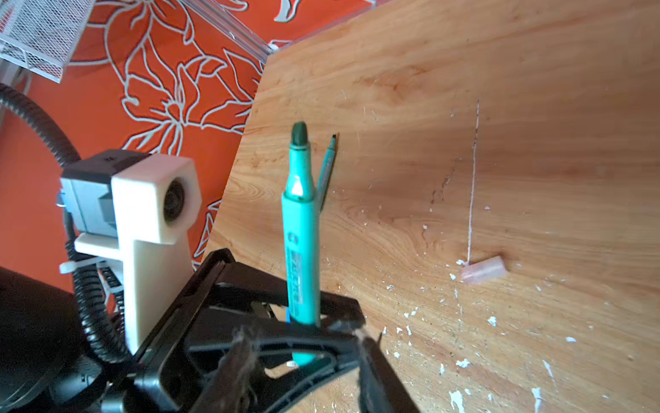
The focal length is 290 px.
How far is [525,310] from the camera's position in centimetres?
25.9

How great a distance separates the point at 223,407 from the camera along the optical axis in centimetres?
6.7

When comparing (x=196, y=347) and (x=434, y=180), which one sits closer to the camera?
(x=196, y=347)

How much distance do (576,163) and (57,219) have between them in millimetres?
769

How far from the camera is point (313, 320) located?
0.138 metres

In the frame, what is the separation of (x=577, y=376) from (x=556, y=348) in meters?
0.018

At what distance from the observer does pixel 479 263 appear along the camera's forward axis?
279mm

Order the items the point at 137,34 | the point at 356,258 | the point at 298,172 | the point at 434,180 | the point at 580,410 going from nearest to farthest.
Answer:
the point at 298,172 → the point at 580,410 → the point at 434,180 → the point at 356,258 → the point at 137,34

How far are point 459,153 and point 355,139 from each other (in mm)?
157

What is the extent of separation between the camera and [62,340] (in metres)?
0.149

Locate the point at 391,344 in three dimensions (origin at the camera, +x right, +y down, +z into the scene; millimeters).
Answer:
(64, 137, 324)

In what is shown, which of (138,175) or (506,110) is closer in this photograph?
(138,175)

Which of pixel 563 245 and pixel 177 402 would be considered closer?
pixel 177 402

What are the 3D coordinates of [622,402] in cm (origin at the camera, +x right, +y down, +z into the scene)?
(19.1, 11.9, 21.5)

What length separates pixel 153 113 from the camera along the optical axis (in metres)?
0.594

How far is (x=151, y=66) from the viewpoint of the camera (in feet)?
1.901

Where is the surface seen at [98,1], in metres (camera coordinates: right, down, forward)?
(-0.451, -0.373, 0.497)

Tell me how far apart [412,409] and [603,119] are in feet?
0.983

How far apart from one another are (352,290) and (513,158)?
22.0 cm

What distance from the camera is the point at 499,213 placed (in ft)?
0.945

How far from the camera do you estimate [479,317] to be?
278 mm

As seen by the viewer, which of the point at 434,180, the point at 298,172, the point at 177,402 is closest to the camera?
the point at 298,172
